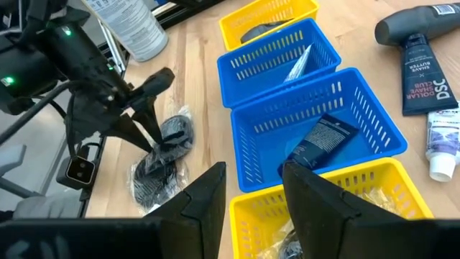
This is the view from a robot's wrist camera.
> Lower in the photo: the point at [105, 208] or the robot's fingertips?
the point at [105, 208]
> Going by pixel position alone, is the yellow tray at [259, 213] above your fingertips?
no
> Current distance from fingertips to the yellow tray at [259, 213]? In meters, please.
0.15
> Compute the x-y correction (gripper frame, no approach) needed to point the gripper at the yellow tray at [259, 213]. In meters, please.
0.02 to the right, then 0.11 down
